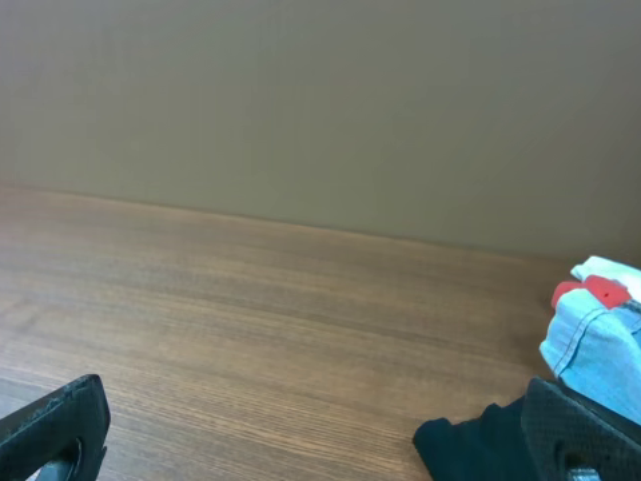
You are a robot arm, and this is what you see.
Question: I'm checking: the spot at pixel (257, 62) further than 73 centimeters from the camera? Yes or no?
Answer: no

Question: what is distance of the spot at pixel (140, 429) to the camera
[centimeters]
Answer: 31.3

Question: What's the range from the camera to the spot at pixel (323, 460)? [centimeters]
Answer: 29.5

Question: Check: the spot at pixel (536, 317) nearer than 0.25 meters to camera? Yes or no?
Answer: no

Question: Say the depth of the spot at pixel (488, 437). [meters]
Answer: 0.303

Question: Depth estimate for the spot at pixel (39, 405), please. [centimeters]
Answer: 7.6

